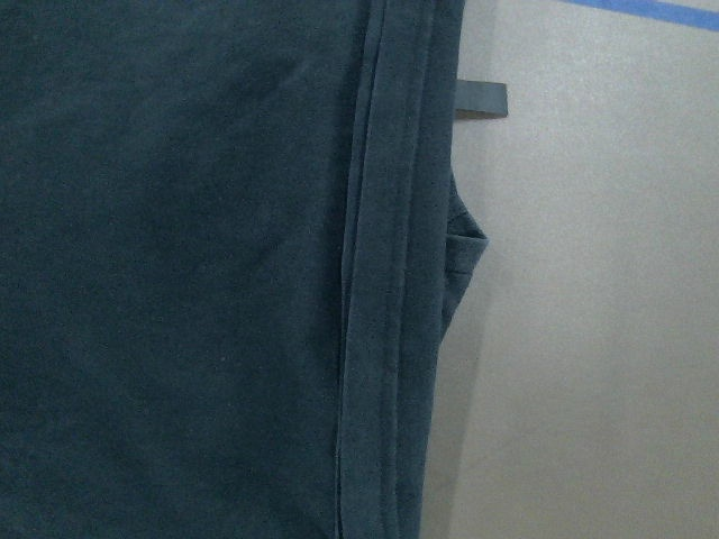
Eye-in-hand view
Taking depth into account, what's the distance between the spot at pixel (398,48) and the spot at pixel (166,39)?
111 mm
Taking depth into account, what's the distance between the spot at pixel (528,165) and the spot at pixel (324,412)?
143 mm
Taking depth into account, what's the distance between the spot at pixel (111,394) and the spot at pixel (555,498)?
188 mm
Camera-to-spot at pixel (111,394) range?
217 mm
what is distance of the spot at pixel (364,127) to the camera
234 mm
